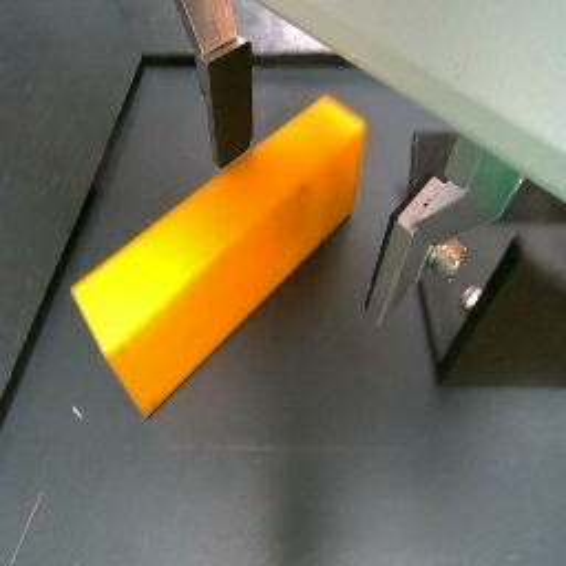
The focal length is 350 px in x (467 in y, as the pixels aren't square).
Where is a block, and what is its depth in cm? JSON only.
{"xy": [155, 310], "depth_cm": 13.2}
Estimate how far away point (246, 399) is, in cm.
16.7
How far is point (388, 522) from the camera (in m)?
0.14
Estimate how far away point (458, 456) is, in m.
0.15
